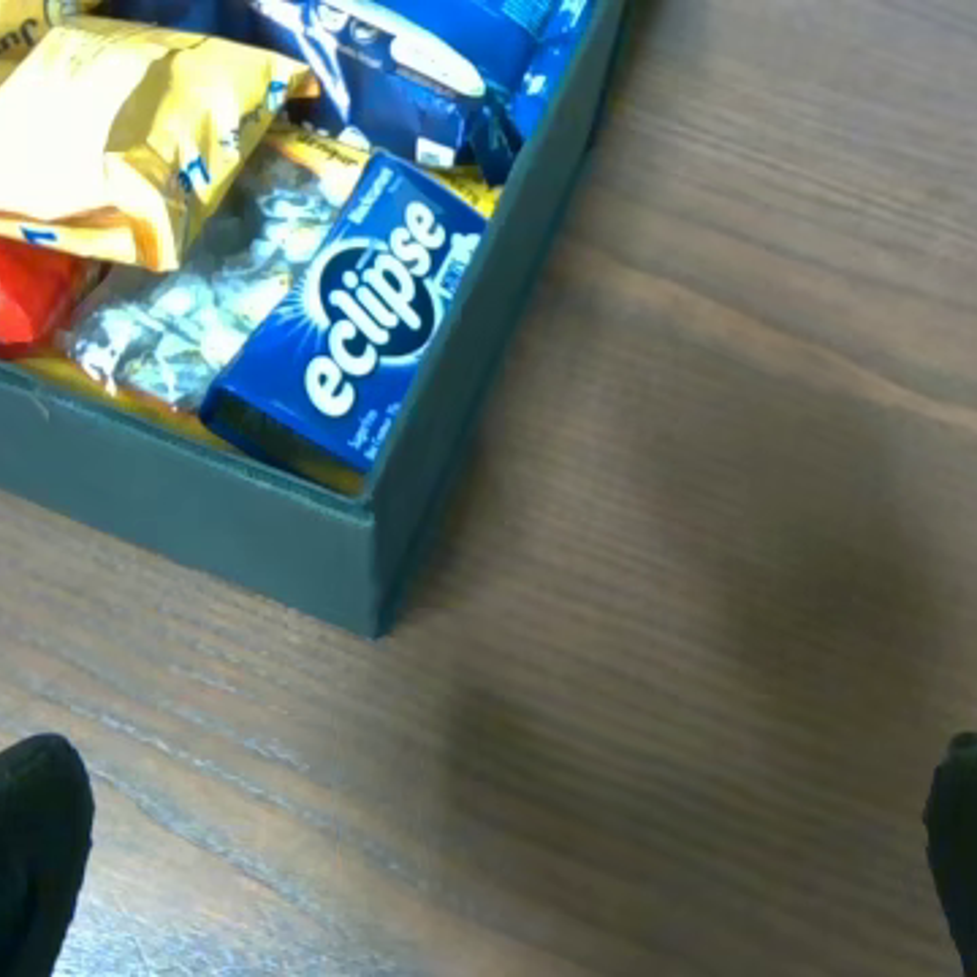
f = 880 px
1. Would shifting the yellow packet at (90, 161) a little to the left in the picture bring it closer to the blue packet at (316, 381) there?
no
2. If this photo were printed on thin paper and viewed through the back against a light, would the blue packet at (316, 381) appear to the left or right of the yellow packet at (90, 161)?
left
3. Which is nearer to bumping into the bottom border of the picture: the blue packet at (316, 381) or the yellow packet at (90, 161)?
the blue packet
